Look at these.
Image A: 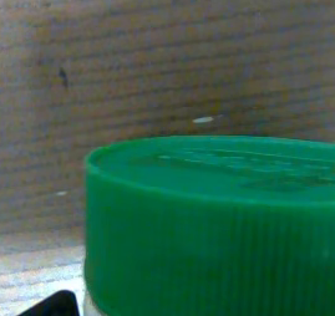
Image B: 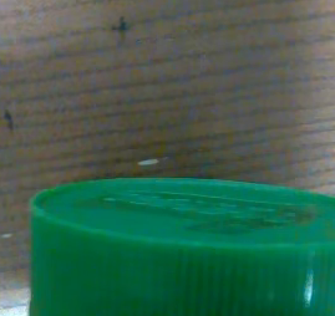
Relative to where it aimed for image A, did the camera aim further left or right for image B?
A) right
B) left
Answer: A
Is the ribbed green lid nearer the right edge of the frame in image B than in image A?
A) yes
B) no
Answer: B
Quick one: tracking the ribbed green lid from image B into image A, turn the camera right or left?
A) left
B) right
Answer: B
